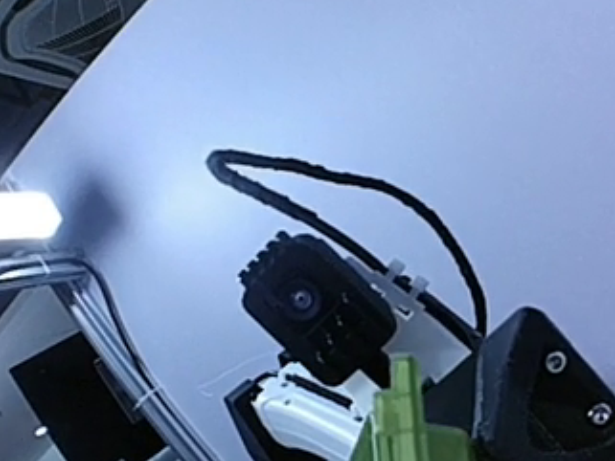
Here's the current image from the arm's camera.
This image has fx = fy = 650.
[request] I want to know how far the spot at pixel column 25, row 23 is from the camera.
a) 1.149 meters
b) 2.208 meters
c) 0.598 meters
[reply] b)
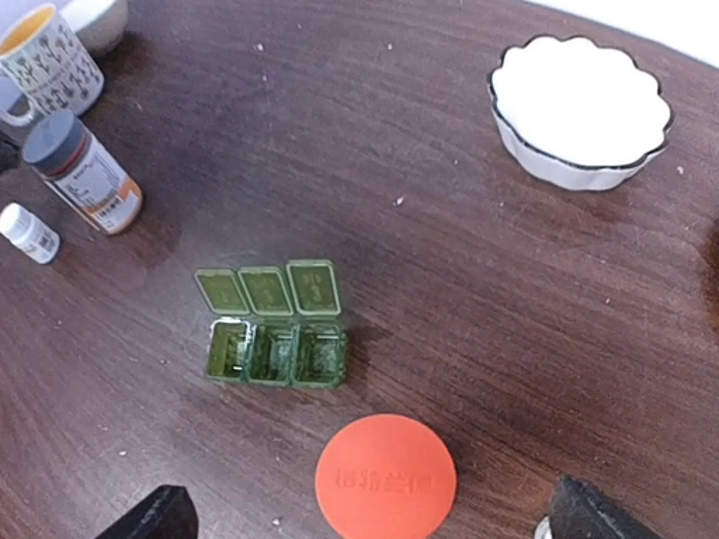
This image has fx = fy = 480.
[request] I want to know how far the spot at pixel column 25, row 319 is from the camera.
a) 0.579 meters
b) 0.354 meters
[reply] b)
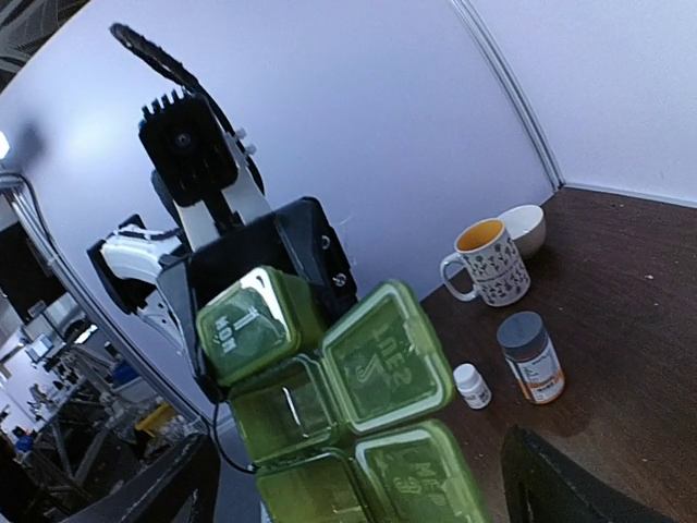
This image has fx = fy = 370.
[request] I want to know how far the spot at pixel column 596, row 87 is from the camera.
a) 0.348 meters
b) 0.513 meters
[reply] b)
